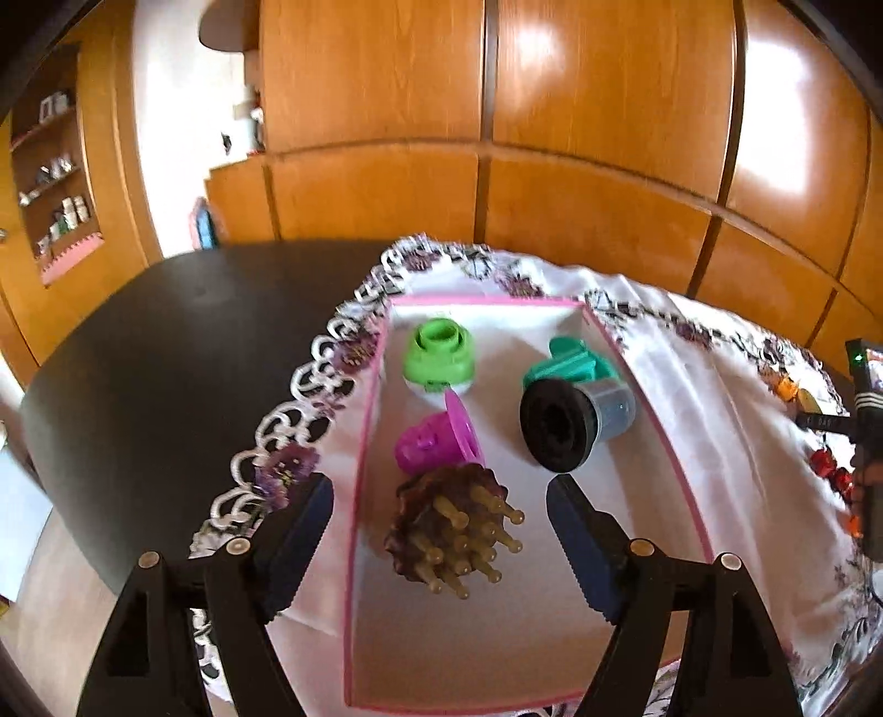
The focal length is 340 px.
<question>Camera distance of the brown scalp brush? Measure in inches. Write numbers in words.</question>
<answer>Five inches.</answer>
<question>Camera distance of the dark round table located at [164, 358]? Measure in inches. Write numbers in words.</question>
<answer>Twelve inches.</answer>
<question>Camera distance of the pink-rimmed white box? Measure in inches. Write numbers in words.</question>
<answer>Seven inches.</answer>
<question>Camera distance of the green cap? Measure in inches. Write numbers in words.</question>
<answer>Nine inches.</answer>
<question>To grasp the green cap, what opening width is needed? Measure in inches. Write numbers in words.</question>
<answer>Two inches.</answer>
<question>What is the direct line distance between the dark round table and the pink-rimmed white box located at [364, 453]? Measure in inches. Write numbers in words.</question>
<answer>Twelve inches.</answer>
